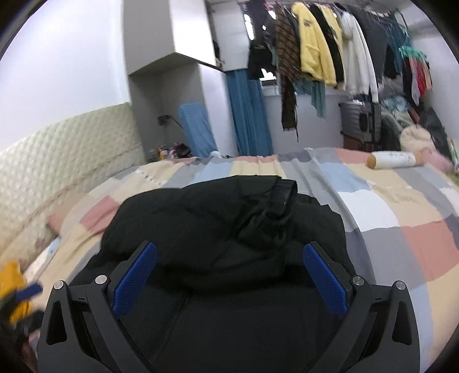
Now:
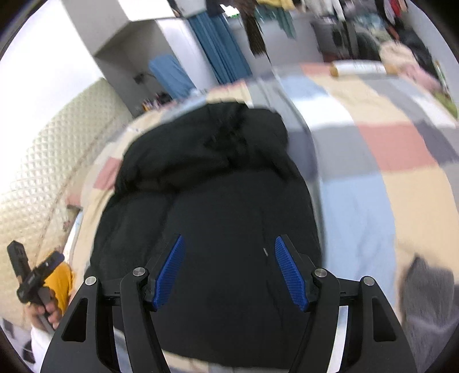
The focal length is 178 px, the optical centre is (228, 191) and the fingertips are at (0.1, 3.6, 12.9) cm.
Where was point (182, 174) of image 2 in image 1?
[203, 280]
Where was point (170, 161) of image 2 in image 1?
[182, 261]
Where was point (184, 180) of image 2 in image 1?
[202, 285]
